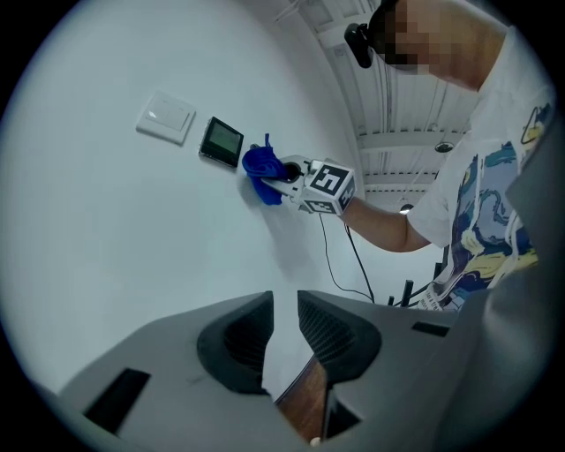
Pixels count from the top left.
Query: Given the spot at (301,278) and the spot at (253,142), return the one closer to the camera.
Result: spot at (253,142)
Query: If you measured from the camera, would the spot at (394,182) or the spot at (188,295) be closer?
Result: spot at (188,295)
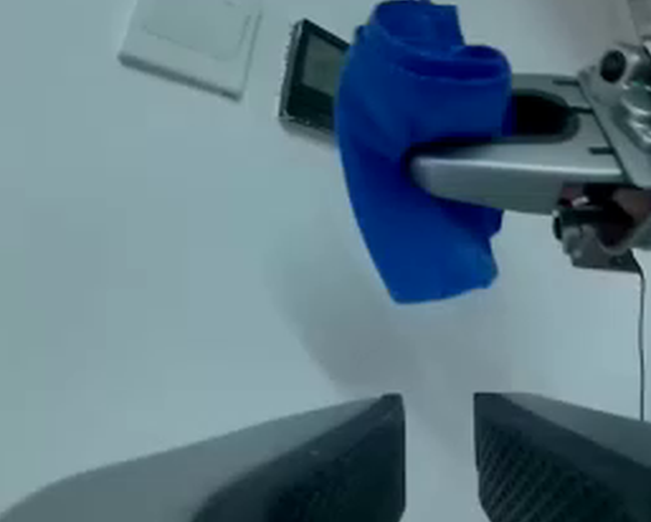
Query: Given the spot at (457,353) and the spot at (102,287), return the one closer to the camera.
Result: spot at (102,287)
Query: If you measured from the camera, would the spot at (614,391) or the spot at (112,117) be closer?
Result: spot at (112,117)
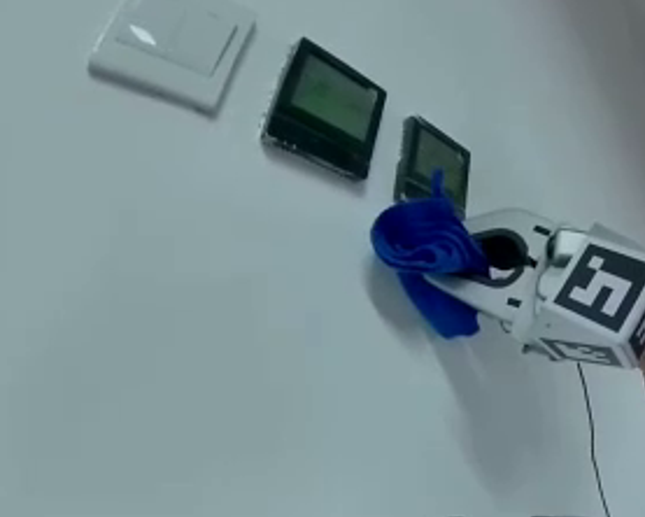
Query: Given the spot at (213,385) and the spot at (399,315), return the one closer to the camera.
Result: spot at (213,385)
Query: If you measured from the camera, would the spot at (627,406) or the spot at (359,315) be closer?
Result: spot at (359,315)
